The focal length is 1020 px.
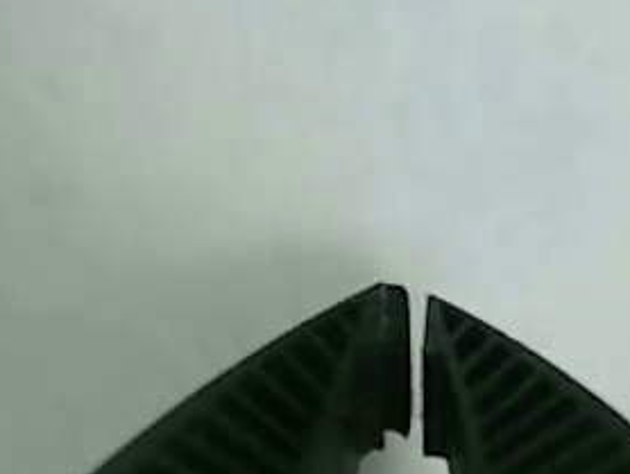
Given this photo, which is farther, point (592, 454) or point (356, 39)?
point (356, 39)

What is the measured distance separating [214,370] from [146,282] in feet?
0.05

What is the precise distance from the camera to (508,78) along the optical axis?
137 mm

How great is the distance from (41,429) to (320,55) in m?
0.06

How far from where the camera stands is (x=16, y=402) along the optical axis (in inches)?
5.69

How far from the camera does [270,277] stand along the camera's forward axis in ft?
0.46

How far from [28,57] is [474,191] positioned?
0.06 meters

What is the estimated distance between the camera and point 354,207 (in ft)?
0.46

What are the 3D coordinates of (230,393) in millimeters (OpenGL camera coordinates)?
(-9, -16, -110)

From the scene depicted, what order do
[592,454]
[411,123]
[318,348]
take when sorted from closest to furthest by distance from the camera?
[592,454], [318,348], [411,123]

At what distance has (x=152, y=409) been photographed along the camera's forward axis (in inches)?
5.60

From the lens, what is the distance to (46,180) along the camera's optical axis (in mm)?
146

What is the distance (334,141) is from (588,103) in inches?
1.39

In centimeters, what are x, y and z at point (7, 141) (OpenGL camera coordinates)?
(-4.1, 1.3, -14.7)

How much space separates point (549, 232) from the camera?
0.444ft

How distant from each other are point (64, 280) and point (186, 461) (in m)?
0.05

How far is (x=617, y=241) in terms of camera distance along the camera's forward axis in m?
0.13

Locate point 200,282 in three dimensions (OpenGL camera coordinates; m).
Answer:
(-0.015, -0.006, -0.142)

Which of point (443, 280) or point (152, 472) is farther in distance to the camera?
point (443, 280)

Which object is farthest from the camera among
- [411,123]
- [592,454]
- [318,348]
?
[411,123]

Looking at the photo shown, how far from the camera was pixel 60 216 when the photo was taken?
0.14 metres
